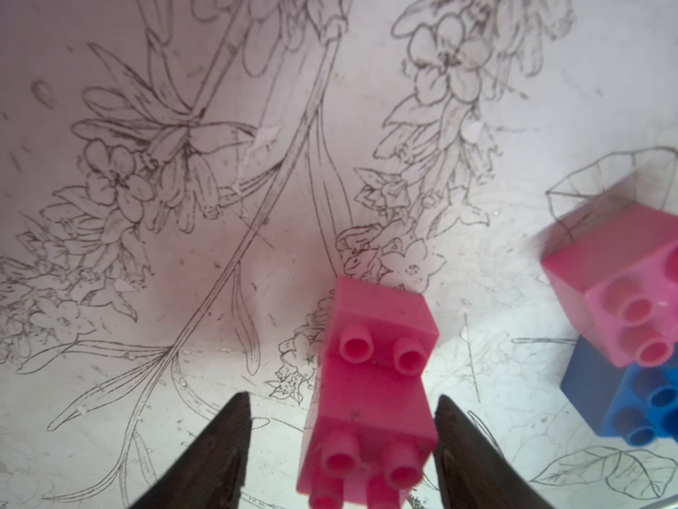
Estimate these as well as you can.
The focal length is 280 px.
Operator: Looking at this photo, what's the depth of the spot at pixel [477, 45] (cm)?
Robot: About 7.2 centimeters.
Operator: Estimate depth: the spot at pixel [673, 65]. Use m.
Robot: About 0.072 meters.
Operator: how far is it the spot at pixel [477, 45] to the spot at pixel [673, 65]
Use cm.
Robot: About 5.2 centimeters.
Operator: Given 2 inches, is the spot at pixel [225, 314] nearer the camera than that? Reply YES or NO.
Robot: NO.
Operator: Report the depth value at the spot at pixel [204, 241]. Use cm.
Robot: About 9.5 centimeters.
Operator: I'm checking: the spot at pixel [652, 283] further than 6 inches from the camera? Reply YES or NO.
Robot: NO.
